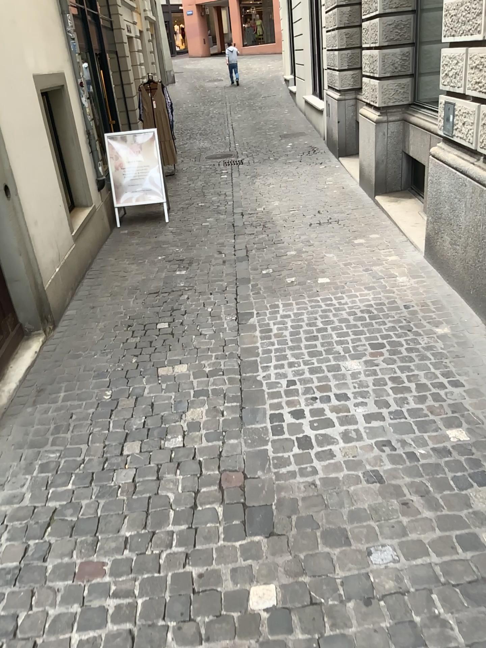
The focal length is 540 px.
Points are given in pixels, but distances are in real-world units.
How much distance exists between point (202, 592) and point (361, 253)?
3.65 meters

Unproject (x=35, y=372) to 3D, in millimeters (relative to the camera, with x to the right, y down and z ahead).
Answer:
(-1320, 353, 3445)

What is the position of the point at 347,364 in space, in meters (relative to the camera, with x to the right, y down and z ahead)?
(0.62, 0.28, 3.20)

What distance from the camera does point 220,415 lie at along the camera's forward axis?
2.85 meters

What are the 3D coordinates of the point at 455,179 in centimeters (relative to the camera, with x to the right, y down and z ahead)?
(150, -96, 378)

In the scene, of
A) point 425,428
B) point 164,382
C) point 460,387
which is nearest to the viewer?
point 425,428

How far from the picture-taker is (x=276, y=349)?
136 inches

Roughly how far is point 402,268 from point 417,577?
3.08 m

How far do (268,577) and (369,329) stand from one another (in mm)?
2022

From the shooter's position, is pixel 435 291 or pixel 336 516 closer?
pixel 336 516

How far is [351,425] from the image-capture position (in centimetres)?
266

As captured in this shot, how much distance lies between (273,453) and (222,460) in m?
0.24

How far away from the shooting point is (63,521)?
7.29ft

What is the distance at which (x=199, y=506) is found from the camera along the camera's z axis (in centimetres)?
226

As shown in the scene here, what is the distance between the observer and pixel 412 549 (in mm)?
1941

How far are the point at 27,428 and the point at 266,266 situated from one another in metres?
2.65

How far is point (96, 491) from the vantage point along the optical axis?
93.9 inches

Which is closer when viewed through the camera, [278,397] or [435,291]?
[278,397]

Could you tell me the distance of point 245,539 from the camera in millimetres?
2074

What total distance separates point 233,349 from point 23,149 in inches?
81.4

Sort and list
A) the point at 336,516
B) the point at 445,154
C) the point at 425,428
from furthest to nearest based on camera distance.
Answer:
the point at 445,154, the point at 425,428, the point at 336,516

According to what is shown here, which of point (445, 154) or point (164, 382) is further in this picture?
point (445, 154)

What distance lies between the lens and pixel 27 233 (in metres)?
3.66
